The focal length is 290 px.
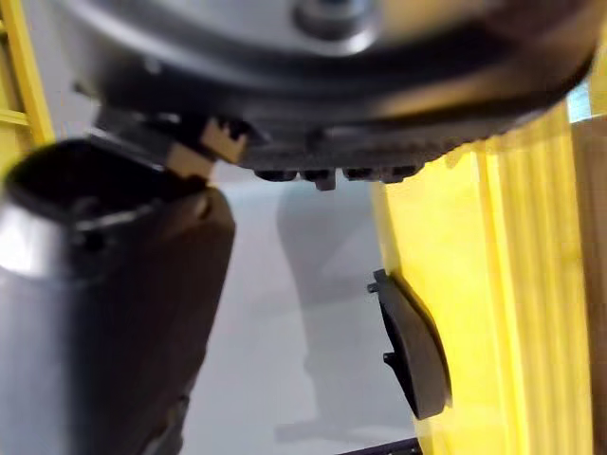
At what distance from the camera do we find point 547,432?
0.523 ft

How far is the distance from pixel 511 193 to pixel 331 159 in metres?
0.118

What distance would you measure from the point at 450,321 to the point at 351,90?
0.272 m

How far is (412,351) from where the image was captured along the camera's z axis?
0.315m

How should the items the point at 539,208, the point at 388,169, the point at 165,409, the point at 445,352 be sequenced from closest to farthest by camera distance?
the point at 165,409 < the point at 388,169 < the point at 539,208 < the point at 445,352

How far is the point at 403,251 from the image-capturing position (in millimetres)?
381

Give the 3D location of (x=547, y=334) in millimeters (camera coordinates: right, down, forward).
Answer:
(124, 52, 148)

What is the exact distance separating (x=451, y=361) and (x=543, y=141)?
0.772 ft

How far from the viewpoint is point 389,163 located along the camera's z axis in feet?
0.252

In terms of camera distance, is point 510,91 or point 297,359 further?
point 297,359

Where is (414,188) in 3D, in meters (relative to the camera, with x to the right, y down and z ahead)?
(0.109, -0.048, 0.296)

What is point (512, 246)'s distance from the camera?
0.491 feet

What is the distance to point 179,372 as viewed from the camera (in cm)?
6.4

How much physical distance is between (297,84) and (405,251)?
0.352 m

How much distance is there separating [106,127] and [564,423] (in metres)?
0.240

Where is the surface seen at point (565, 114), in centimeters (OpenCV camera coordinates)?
(11.2, -5.3, 12.4)

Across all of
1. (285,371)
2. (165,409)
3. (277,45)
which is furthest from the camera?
(285,371)

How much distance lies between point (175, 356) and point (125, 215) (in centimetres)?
3.5

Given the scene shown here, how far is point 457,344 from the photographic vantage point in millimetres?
263

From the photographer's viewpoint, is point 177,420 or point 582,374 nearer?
point 177,420

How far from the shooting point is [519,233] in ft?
0.481

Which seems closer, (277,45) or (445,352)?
(277,45)

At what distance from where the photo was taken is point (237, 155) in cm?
6.7
